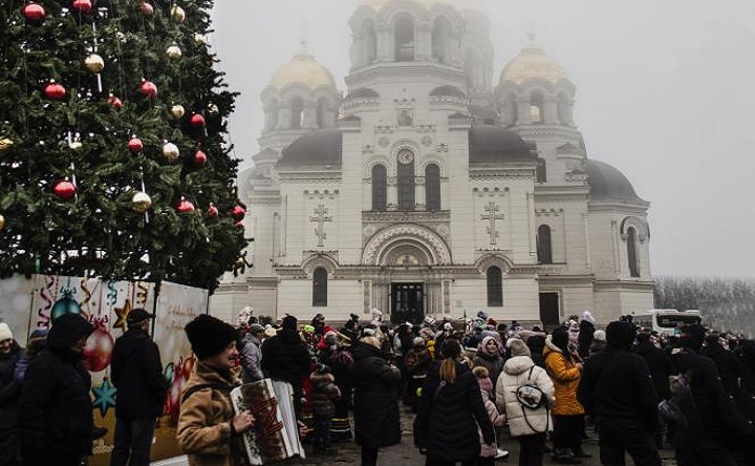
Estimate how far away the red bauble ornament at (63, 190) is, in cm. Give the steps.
Opposite edges: (53, 189), (76, 189)
True size ≈ 24.3 cm
Size in the image = 76 - 53 = 23 px
Focal length ≈ 630 px
Depth = focal length * true size / size in the image = 630 * 24.3 / 23 = 665.6 cm
